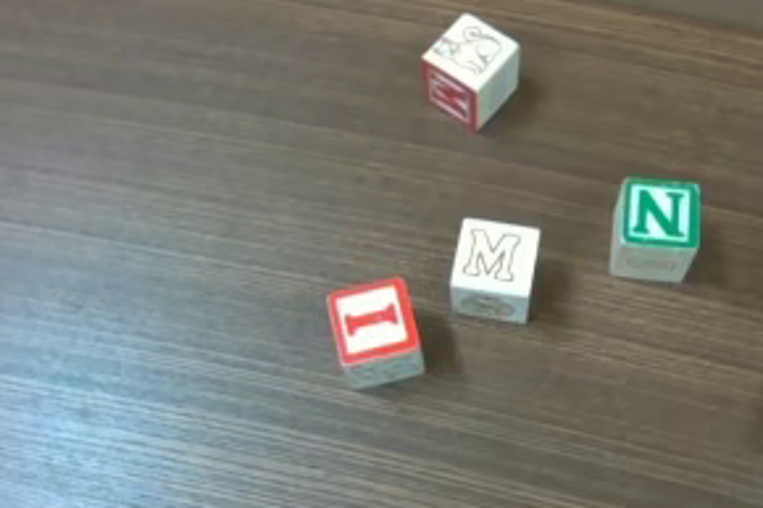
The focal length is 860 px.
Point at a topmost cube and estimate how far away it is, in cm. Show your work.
Pixel: (472, 61)
Endpoints: (437, 105), (506, 37)
Size in the image = sqrt((506 - 437)^2 + (105 - 37)^2) = 97 px
Actual size ≈ 4.2 cm
Depth = focal length * actual size / size in the image = 860 * 4.2 / 97 = 37.2 cm
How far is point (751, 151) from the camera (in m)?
0.375
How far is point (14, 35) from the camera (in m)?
0.413
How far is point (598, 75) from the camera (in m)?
0.392
